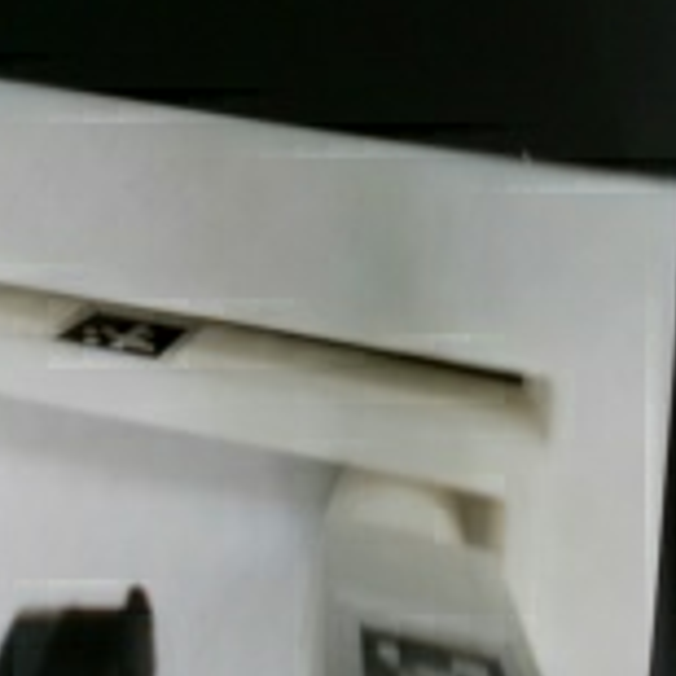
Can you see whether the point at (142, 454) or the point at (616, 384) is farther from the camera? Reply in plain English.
Out of the point at (142, 454) and the point at (616, 384), the one further from the camera is the point at (142, 454).
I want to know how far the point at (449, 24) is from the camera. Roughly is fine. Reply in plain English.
From where the picture was taken, the point at (449, 24) is about 140 mm away.
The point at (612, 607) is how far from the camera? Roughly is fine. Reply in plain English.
The camera is separated from the point at (612, 607) by 119 mm.
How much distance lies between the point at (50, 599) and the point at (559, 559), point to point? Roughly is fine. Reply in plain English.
The point at (50, 599) and the point at (559, 559) sit about 109 mm from each other.
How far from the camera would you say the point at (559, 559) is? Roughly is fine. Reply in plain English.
The point at (559, 559) has a depth from the camera of 119 mm.
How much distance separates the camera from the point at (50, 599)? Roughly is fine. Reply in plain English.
The camera is separated from the point at (50, 599) by 158 mm.
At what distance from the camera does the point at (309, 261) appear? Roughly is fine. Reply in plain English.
From the lens, the point at (309, 261) is about 119 mm away.
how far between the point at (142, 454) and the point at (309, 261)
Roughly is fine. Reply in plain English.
The 3D distance between the point at (142, 454) and the point at (309, 261) comes to 54 mm.
